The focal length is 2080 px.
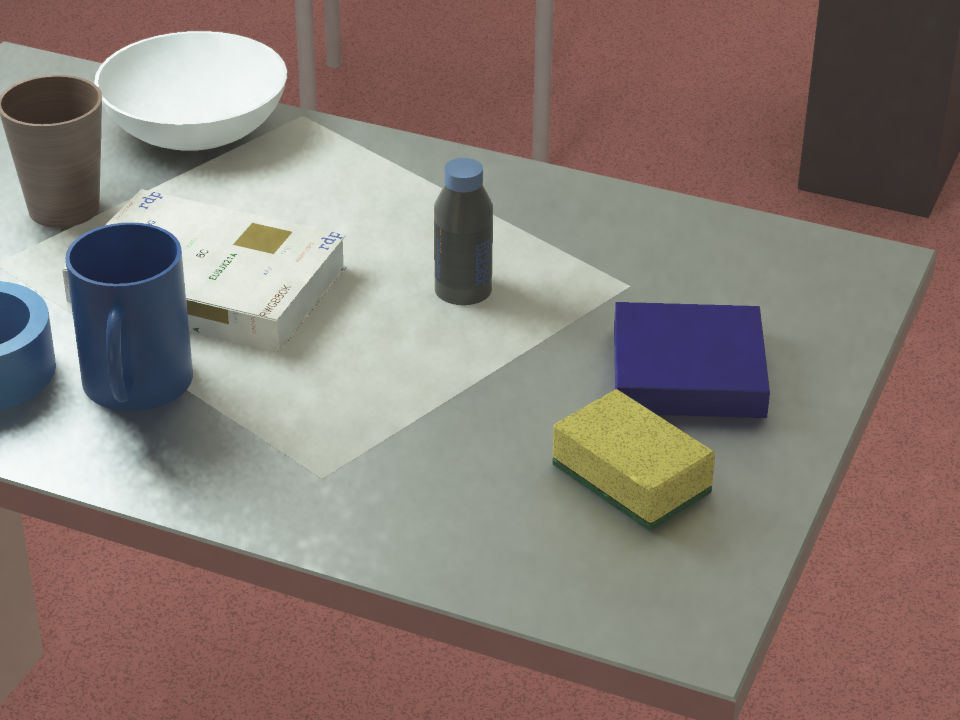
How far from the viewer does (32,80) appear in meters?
1.74

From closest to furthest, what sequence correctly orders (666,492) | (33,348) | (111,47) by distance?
(666,492) < (33,348) < (111,47)

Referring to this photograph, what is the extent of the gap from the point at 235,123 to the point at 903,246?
1.898ft

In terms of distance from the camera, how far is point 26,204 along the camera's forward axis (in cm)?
175.5

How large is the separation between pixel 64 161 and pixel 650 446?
1.854 ft

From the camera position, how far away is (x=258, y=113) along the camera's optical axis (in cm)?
181.4

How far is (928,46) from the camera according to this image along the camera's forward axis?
3205 mm

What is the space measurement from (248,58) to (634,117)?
1.79 metres

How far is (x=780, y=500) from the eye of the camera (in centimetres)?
147.3

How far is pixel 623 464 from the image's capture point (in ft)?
4.74

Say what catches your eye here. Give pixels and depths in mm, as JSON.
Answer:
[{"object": "bowl", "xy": [191, 88], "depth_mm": 1920}, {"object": "cup", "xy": [56, 149], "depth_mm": 1694}]

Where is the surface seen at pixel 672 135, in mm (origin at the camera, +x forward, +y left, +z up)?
(3582, -331, 386)

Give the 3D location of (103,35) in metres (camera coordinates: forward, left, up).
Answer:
(3.858, 0.697, 0.601)

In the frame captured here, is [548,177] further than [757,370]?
Yes

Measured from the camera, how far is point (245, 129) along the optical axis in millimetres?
1819

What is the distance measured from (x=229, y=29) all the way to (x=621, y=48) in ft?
2.39

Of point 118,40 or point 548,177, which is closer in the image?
point 548,177

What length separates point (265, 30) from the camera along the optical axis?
3879mm
